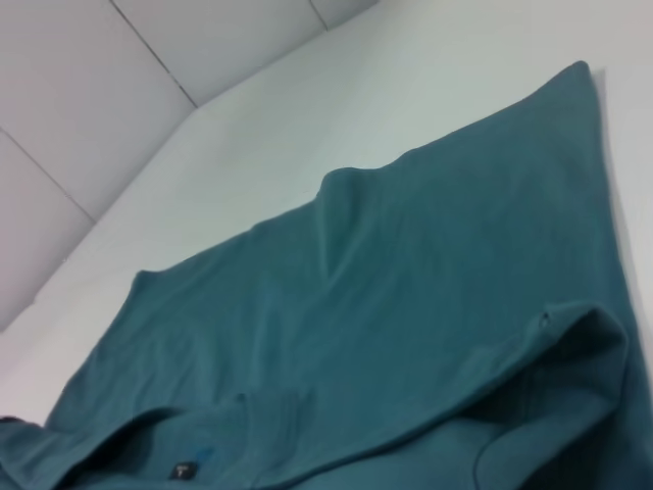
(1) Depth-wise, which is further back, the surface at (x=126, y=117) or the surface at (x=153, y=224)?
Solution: surface at (x=126, y=117)
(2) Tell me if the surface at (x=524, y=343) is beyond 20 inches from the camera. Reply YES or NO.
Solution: NO.
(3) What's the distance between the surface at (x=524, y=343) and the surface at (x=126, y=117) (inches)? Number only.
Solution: 44.1
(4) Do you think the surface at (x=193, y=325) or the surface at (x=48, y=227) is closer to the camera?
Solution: surface at (x=193, y=325)
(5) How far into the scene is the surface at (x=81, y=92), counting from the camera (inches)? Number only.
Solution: 46.2
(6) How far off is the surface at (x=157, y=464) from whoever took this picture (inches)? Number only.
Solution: 16.5
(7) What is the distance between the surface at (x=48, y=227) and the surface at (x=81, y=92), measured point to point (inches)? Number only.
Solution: 10.6
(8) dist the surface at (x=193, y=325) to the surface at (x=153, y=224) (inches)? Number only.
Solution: 15.5
